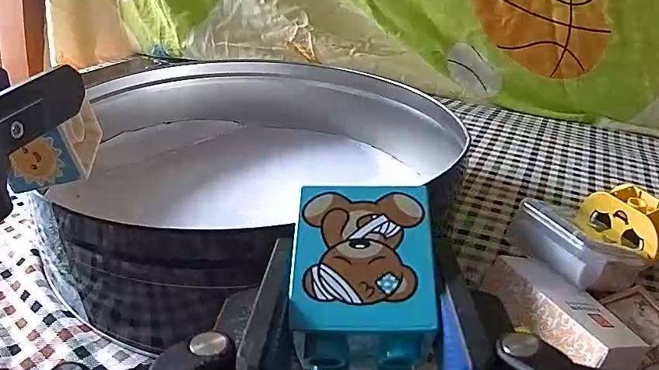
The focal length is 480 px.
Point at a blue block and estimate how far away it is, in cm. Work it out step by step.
Pixel: (364, 269)
Opposite edges: (290, 284), (436, 284)
Size in pixels = 436 - 290 = 146 px
Physical size ≈ 3.1 cm
Distance = focal length * physical size / size in pixels = 480 * 3.1 / 146 = 10.2 cm
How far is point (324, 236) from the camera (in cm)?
10.6
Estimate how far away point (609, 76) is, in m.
0.458
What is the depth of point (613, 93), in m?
0.467
